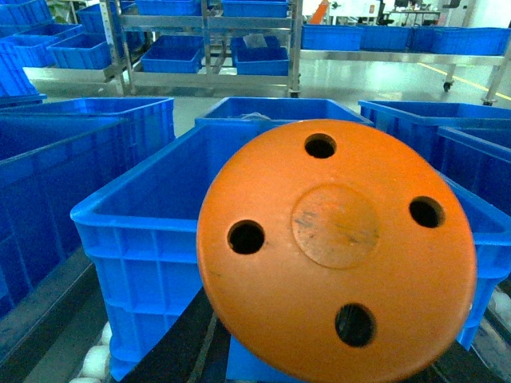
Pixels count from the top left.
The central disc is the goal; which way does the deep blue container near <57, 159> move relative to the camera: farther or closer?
closer
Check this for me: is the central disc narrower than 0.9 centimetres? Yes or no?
No
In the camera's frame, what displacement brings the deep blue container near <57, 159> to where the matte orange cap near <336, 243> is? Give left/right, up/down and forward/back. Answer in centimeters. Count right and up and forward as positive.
[29.0, -6.4, -35.4]
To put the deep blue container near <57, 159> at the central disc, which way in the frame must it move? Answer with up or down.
down
